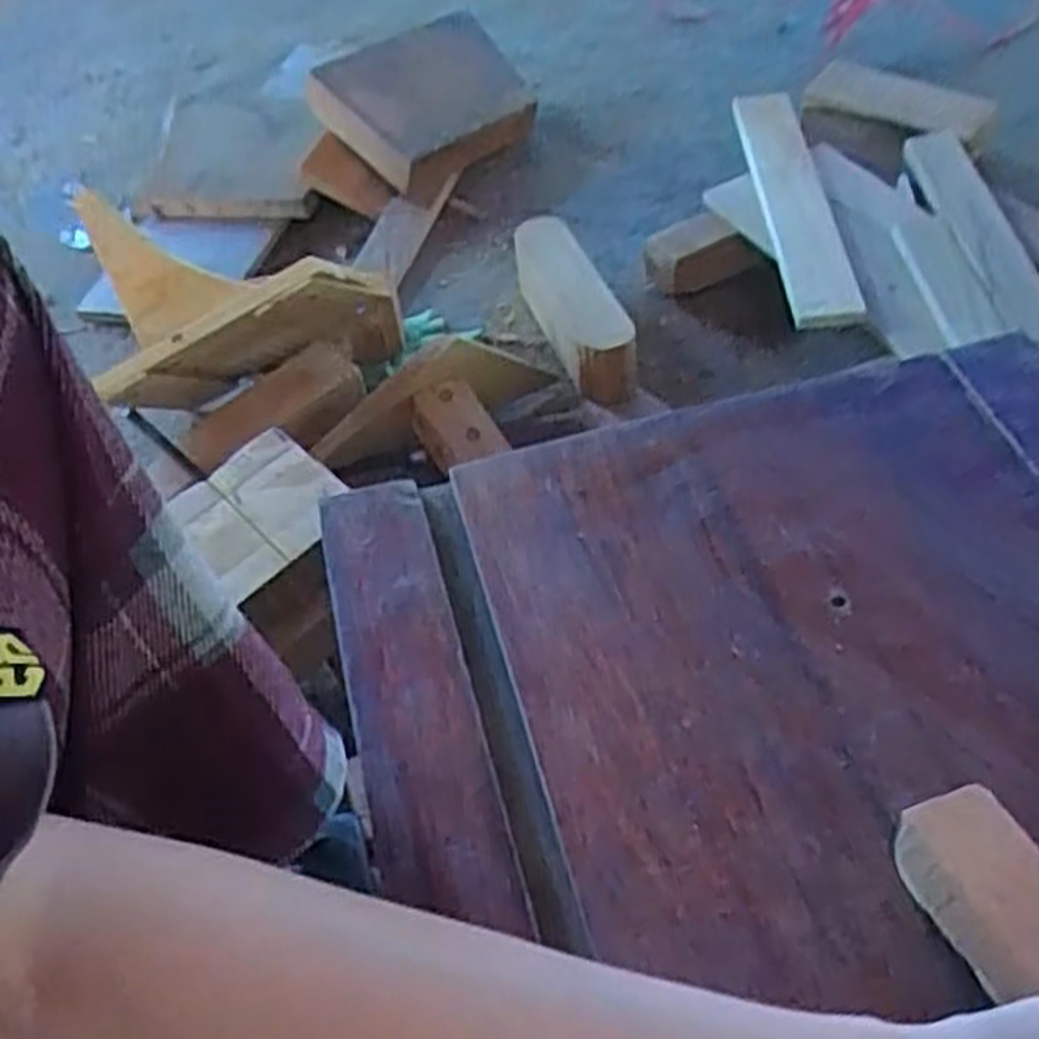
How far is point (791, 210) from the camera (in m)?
0.877
